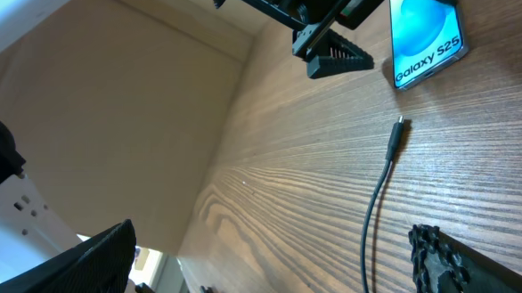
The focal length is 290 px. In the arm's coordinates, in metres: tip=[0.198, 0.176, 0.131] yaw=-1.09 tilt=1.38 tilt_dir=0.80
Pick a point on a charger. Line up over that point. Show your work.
Charger: pixel (377, 196)
Going straight down, the gripper lands: below the picture
Gap right in the picture: about -0.064 m
Gap up in the picture: about 0.095 m
Picture right, in the arm's axes = (cos(yaw), sin(yaw)) = (cos(-1.09), sin(-1.09)) = (0.462, -0.887)
Picture up, in the arm's axes = (-sin(yaw), cos(yaw)) = (0.887, 0.462)
Move = gap right * picture right + gap up * picture up = -0.064 * (0.462, -0.887) + 0.095 * (0.887, 0.462) = (0.055, 0.101) m
Goal = tip + move = (0.198, 0.176) + (0.055, 0.101) = (0.253, 0.277) m
Length of the move = sqrt(0.055^2 + 0.101^2) = 0.115 m
Lined up before the move (within 0.02 m)? 0.115 >= 0.02, so no
